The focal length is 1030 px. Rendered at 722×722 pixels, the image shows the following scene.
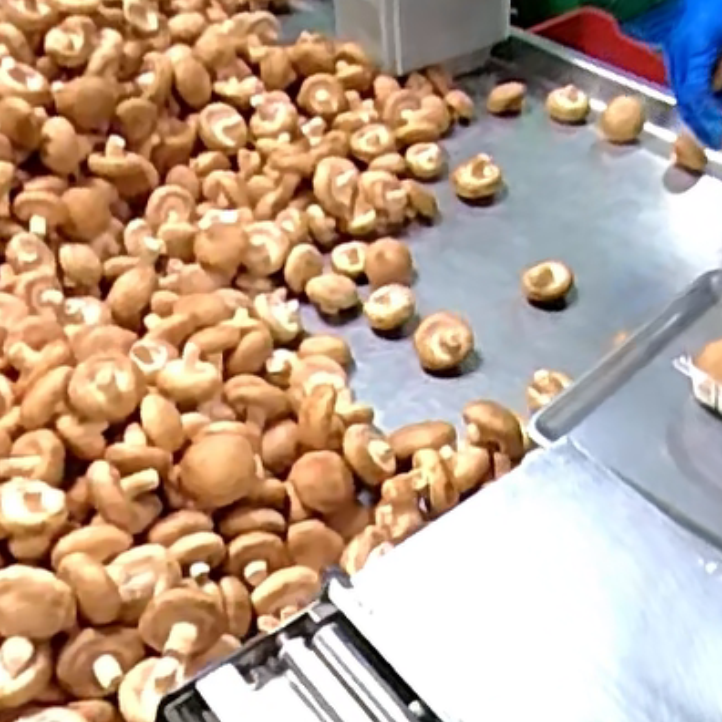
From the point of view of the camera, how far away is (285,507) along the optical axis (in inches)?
29.53

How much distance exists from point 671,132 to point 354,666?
76.6 cm

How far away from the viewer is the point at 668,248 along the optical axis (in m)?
0.948

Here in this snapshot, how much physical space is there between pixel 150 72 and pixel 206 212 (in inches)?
7.04

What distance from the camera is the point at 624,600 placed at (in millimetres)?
518

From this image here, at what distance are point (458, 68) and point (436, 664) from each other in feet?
2.696

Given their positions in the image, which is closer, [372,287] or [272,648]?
[272,648]

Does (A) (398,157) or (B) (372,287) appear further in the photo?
(A) (398,157)

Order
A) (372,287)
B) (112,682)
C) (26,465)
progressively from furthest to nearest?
1. (372,287)
2. (26,465)
3. (112,682)

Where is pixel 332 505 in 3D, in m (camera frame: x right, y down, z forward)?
(-0.020, 0.103, 0.733)

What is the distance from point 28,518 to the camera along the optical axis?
0.662 meters

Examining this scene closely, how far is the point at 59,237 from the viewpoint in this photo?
3.089 feet

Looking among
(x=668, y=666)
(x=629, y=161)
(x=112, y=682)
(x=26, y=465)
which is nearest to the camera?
(x=668, y=666)

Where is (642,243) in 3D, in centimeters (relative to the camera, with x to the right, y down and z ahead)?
(26.4, -11.0, 96.0)

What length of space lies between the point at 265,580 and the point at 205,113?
0.553 m

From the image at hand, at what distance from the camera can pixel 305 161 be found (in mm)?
1087

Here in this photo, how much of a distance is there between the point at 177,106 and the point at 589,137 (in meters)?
0.434

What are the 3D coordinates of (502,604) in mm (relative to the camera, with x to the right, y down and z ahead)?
(72, 125, 520)

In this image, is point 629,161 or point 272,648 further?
point 629,161

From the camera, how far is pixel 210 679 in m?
0.512

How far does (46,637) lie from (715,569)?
1.305 ft

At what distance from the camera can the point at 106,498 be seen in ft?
2.242

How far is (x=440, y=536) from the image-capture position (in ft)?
1.840
